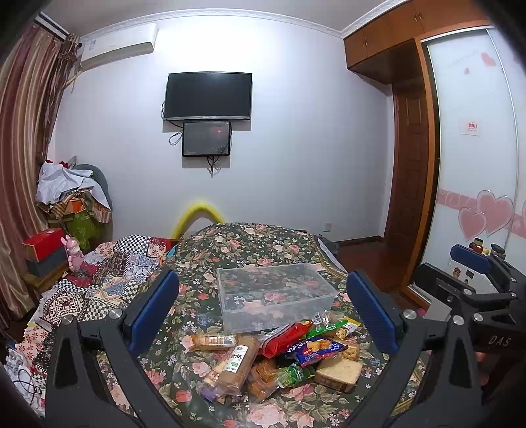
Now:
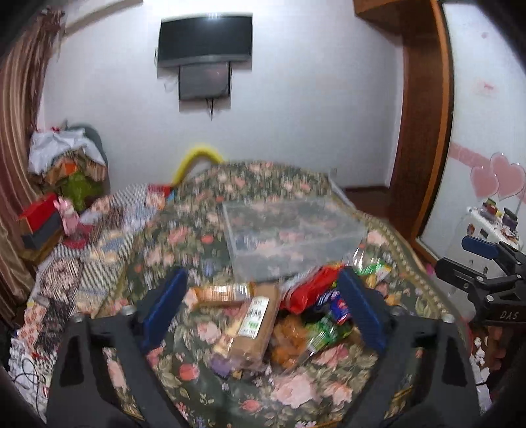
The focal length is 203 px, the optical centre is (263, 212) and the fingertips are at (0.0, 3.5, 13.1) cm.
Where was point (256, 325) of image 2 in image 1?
[236, 364]
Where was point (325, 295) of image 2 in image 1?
[294, 345]
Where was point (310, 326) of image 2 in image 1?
[282, 368]
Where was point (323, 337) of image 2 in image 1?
[290, 377]
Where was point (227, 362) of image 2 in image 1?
[214, 390]
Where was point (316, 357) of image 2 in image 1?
[285, 392]
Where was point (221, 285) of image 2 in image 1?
[212, 335]
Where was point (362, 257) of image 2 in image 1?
[328, 317]
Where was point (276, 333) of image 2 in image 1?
[252, 372]
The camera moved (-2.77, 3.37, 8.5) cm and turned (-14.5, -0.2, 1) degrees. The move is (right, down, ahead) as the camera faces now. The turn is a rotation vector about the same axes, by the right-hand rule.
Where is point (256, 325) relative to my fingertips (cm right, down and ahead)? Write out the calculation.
Match in image 1: (236, 364)
Lens distortion: too large to triangulate
Depth ≈ 20.5 cm
Right of the camera ≈ -0.9 cm
Down from the camera ≈ 12.8 cm
Offset = (right, down, depth) - fingertips = (-0.9, 12.8, 20.5) - (0.0, 3.5, 13.1) = (-0.9, 9.3, 7.4) cm
Would closing now pinch that exact spot? no
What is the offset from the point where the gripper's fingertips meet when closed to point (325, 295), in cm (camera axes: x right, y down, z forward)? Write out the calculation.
Match in image 1: (294, 345)
Lens distortion: large, but it has little effect on this depth
With the camera's turn undone = (294, 345) rotated by (14.5, 0.2, -1) degrees = (293, 280)
Parallax in x = 293 - 325 = -32 px
Pixels from centre = 293 - 263 = 30 px
Depth = (focal length · move right - pixels from centre · move ahead) / parallax = (203 · (-2.77) - 30 · 8.5) / (-32) = (-562.31 - 255) / (-32) = -817.31 / (-32) = 25.5 cm
Right of the camera ≈ 8.5 cm
Down from the camera ≈ 11.4 cm
Offset = (right, down, depth) - fingertips = (8.5, 11.4, 25.5) - (0.0, 3.5, 13.1) = (8.5, 7.9, 12.4) cm
Would closing now pinch that exact spot? no
